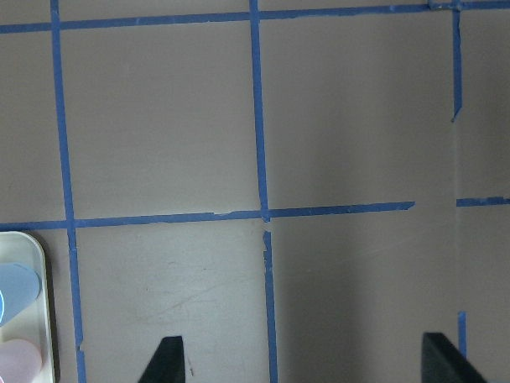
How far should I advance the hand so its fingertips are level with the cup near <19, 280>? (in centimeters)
27.5 cm
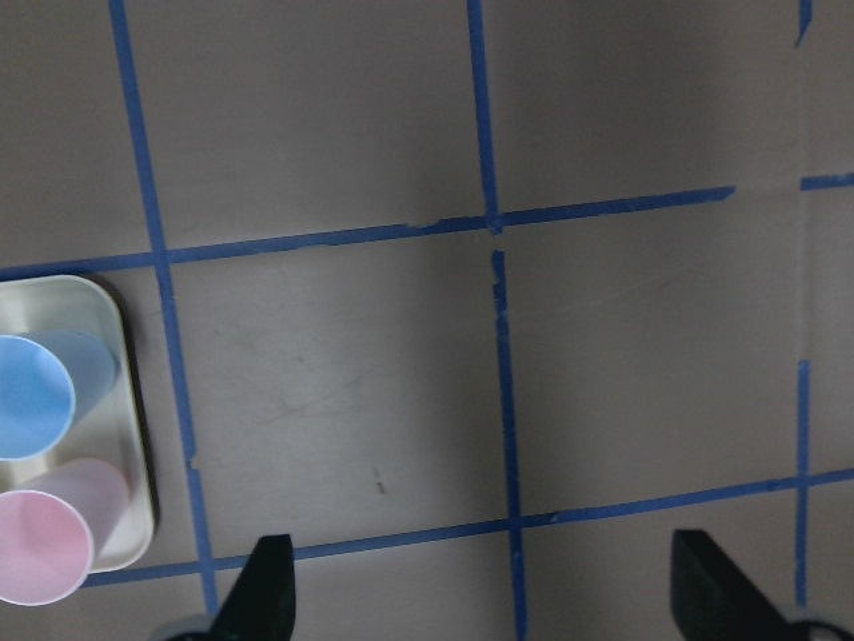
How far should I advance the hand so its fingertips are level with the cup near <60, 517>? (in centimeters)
24.1 cm
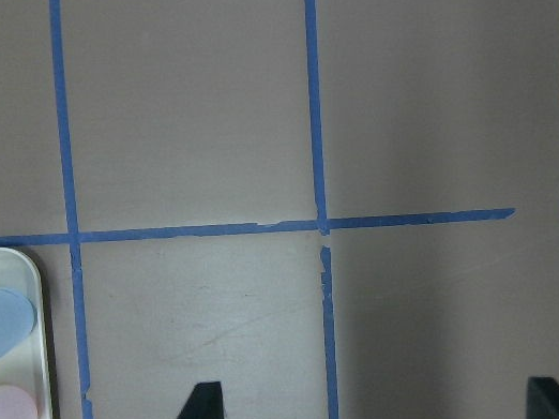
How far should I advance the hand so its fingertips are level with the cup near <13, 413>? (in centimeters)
27.0 cm
